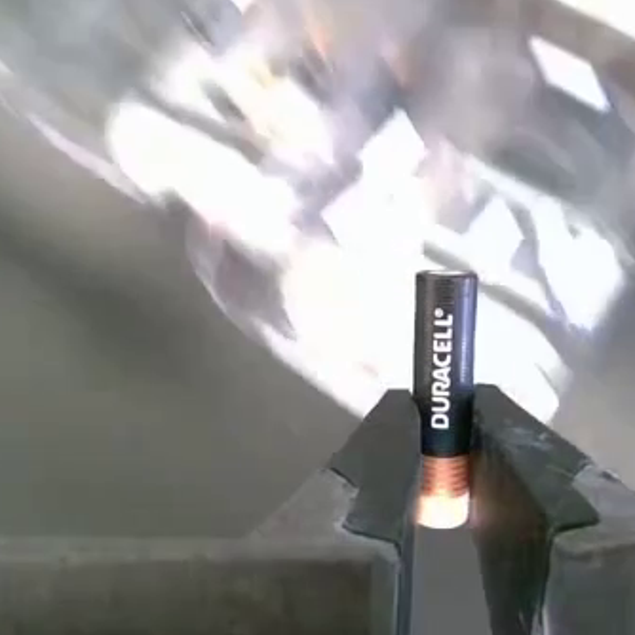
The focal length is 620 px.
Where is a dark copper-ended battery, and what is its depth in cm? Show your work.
Pixel: (440, 402)
Edges: (440, 527), (446, 271)
Span in the image = √((446 - 440)² + (527 - 271)²) = 256 px
Physical span ≈ 4.3 cm
Distance from the camera = focal length · physical span / span in the image = 620 · 4.3 / 256 = 10.4 cm
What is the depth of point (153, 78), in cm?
42.7
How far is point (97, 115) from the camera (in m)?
0.42
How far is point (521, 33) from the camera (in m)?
0.40
